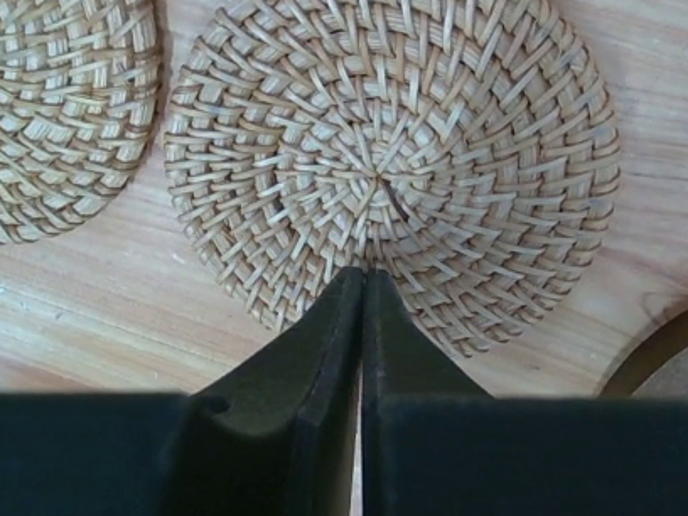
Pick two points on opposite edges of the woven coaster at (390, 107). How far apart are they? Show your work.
Physical span ≈ 9.4 cm
Edge pixels: (173, 108), (616, 167)
Apparent span = √((616 − 173)² + (167 − 108)²) = 447 px
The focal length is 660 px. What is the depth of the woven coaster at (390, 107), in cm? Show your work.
Distance = focal length × physical span ÷ apparent span = 660 × 9.4 ÷ 447 = 13.9 cm
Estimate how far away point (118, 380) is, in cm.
18.4
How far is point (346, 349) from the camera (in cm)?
9.7
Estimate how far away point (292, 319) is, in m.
0.158
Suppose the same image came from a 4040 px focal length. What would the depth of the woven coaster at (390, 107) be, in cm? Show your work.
Distance = focal length × physical span ÷ apparent span = 4040 × 9.4 ÷ 447 = 85.0 cm
